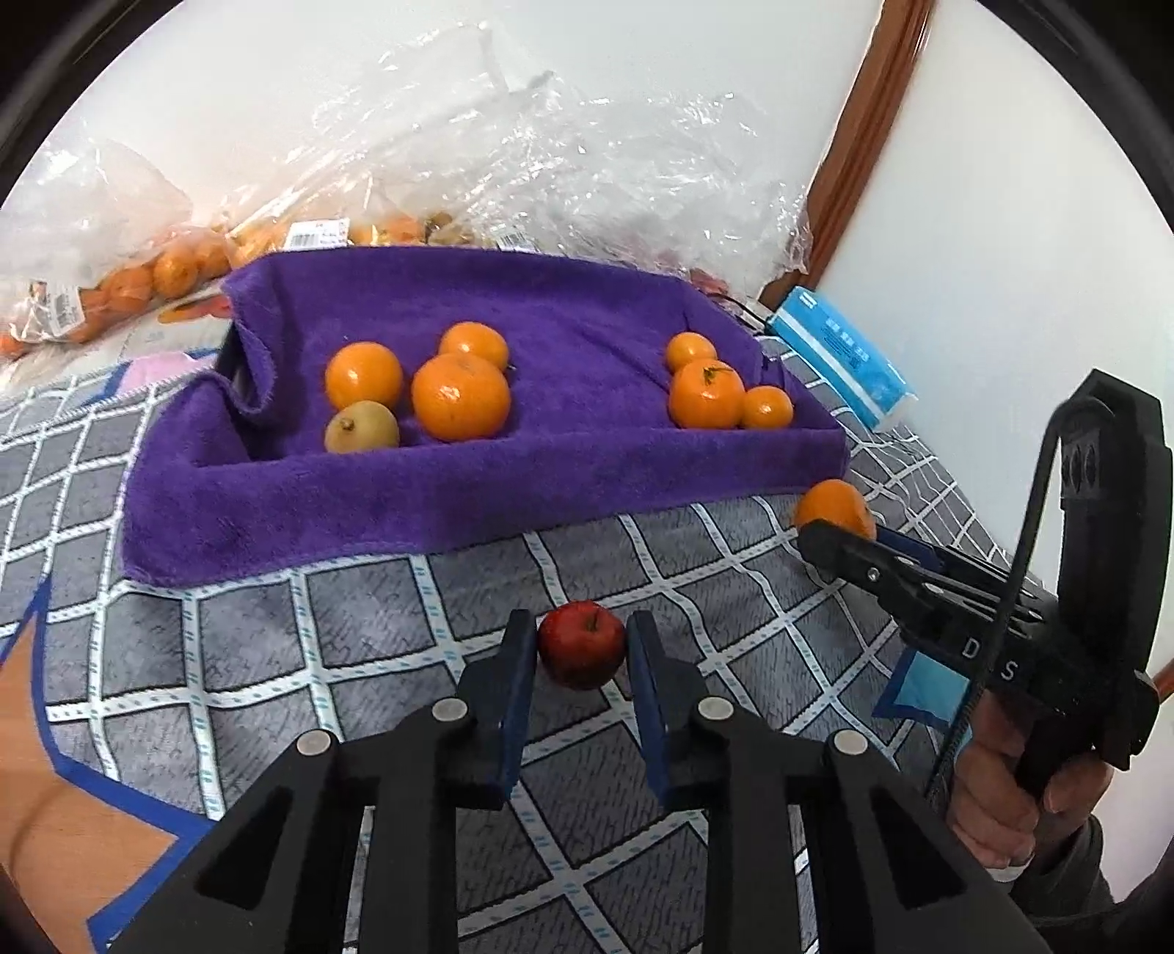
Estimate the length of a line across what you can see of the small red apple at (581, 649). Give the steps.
Actual size ≈ 2.4 cm
Endpoints: (581, 601), (581, 690)
Size in pixels = 690 - 601 = 89 px
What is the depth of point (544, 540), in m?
0.166
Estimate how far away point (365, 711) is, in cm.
10.5
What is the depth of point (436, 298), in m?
0.260
